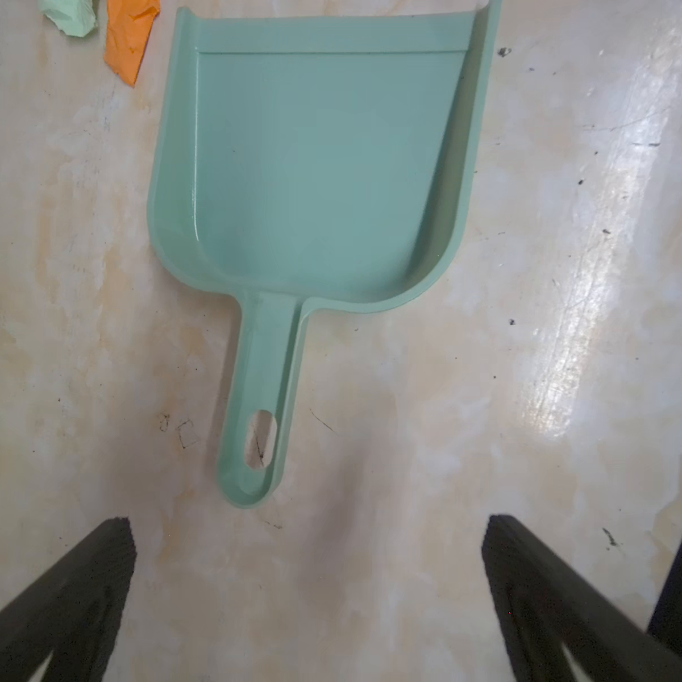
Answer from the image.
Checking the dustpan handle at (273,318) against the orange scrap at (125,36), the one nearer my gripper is the dustpan handle.
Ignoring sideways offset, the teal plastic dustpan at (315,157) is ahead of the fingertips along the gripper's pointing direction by 137 millimeters.
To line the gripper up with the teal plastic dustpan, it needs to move 8 millimeters to the right.
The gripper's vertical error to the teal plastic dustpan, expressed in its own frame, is 73 millimeters up.
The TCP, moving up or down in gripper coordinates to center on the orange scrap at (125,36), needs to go 124 millimeters up.
